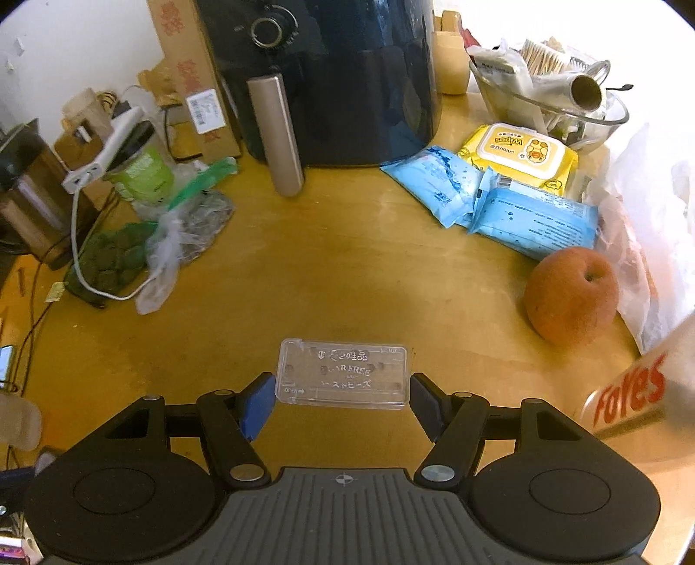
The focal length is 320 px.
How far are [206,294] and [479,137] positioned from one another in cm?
35.2

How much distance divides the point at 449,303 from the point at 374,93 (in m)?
0.22

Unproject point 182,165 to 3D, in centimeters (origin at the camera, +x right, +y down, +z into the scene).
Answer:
(-22.7, -19.2, 39.1)

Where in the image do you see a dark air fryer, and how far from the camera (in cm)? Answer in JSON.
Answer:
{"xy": [339, 79], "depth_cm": 26.3}

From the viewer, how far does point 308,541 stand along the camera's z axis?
40 mm

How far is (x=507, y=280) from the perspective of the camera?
0.865ft

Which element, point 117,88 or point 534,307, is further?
point 117,88

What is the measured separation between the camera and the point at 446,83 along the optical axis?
427mm

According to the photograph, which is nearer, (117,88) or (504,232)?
(504,232)

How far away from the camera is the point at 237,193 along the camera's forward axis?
393 mm

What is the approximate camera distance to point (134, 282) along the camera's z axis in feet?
1.14

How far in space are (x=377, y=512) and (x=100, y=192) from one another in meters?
0.74

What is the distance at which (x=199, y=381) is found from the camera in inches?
10.50

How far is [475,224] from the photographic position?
0.28 m

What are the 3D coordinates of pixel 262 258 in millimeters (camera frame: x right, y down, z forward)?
(-83, -45, 326)

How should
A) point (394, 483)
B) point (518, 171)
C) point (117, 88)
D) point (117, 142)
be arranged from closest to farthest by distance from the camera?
point (394, 483) → point (518, 171) → point (117, 142) → point (117, 88)

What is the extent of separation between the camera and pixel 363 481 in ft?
0.18

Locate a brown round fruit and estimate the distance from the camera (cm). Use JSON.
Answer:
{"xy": [571, 294], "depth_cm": 18.5}

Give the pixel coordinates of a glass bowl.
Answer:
(607,122)

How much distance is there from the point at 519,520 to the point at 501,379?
0.21 m
